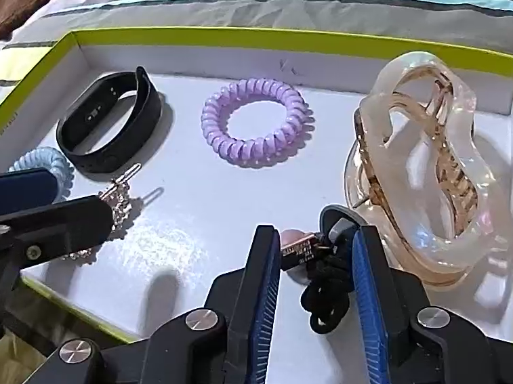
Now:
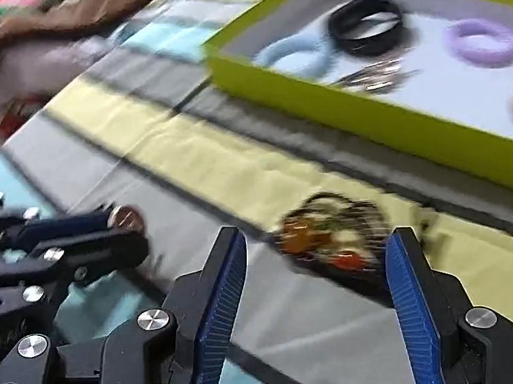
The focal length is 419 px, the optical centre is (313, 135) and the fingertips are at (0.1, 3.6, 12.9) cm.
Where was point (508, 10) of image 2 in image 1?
[297, 56]
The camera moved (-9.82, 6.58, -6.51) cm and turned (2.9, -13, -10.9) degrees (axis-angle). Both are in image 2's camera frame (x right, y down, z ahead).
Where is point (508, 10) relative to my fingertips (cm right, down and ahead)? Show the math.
Same point in image 1: (297, 56)
Lens distortion: too large to triangulate
Estimated depth ≈ 27.1 cm
Right of the camera ≈ 14.2 cm
Down from the camera ≈ -9.1 cm
From the fingertips = (right, down, depth) − fingertips = (14.2, -9.1, 27.1) − (0.1, 3.6, 12.9) = (14.1, -12.7, 14.2) cm
Between the fingers? no
